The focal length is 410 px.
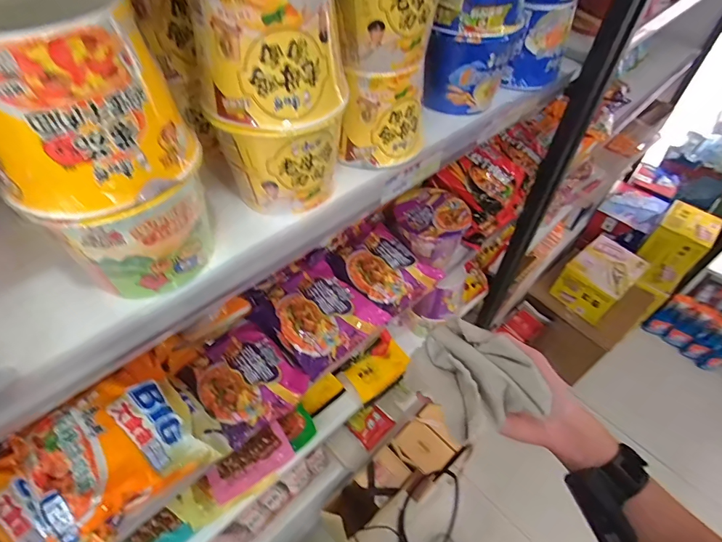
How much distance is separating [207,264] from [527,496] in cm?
144.4

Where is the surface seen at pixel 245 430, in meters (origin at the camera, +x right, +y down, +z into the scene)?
(-0.157, 0.217, 0.558)

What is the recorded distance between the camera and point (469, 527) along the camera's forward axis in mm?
1422

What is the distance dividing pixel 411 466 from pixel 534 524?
51.7 cm

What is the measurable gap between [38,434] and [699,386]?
2.17 m

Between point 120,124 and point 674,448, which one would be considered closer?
point 120,124

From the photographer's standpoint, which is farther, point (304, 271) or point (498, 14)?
point (304, 271)

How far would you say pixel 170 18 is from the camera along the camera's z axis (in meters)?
0.36

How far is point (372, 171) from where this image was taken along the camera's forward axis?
1.574 feet

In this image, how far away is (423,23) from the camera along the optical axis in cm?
39.1

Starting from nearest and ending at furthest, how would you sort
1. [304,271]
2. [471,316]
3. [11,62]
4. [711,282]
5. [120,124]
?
[11,62] → [120,124] → [304,271] → [471,316] → [711,282]

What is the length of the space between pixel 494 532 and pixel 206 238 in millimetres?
1507

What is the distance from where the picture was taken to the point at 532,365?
1.327 ft

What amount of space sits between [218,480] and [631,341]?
1758 millimetres

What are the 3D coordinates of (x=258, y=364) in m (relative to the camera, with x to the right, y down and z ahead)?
(-0.150, 0.136, 0.598)

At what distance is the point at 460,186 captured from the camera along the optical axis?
0.74m

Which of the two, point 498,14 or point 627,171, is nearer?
point 498,14

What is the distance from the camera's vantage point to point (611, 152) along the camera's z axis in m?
1.35

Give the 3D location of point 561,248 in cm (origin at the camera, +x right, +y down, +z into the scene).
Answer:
(85.3, -9.4, 174.8)

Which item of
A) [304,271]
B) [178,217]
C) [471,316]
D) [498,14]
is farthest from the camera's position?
[471,316]

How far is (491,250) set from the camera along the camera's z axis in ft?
3.76

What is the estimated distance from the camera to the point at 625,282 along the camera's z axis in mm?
1390

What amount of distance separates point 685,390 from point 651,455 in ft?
1.00
